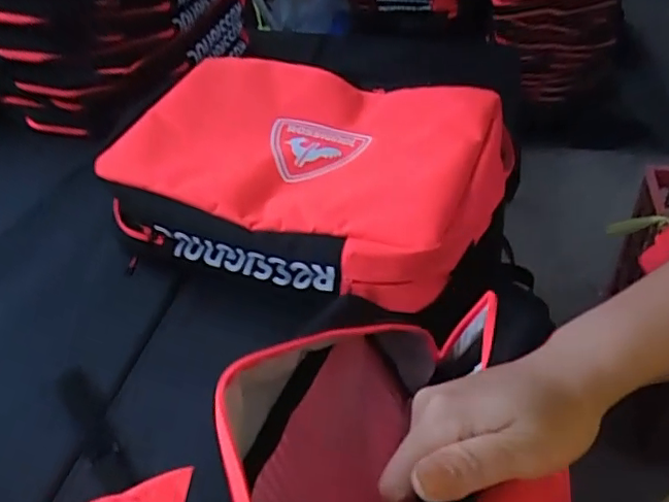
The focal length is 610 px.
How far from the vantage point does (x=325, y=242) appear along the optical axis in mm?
693

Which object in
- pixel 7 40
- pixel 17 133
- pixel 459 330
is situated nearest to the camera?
pixel 459 330

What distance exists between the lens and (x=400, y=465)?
0.274 meters

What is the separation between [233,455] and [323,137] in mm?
701

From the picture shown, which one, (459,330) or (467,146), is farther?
(467,146)

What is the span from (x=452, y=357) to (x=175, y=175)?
1.400ft

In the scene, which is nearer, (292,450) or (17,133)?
(292,450)

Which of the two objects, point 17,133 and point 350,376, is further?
point 17,133

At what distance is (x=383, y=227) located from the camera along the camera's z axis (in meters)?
0.685

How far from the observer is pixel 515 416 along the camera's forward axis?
0.269 meters

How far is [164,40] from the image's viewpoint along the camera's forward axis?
3.365 feet

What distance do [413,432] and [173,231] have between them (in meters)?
0.526

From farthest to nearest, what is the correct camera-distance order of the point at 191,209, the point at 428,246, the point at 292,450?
the point at 191,209, the point at 428,246, the point at 292,450

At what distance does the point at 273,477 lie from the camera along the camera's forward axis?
0.309 meters

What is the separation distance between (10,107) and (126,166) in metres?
0.535

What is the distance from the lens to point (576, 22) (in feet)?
7.051

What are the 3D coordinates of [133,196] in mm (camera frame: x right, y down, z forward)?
(-250, -68, 755)

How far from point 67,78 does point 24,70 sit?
8.2cm

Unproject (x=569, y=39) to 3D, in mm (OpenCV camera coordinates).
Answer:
(839, -754, 2180)

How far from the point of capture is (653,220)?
4.661 ft

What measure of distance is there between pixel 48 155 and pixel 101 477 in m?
0.728

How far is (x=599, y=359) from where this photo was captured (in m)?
0.311

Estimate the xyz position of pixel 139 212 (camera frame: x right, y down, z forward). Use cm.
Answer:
(-24.4, -4.8, 75.7)
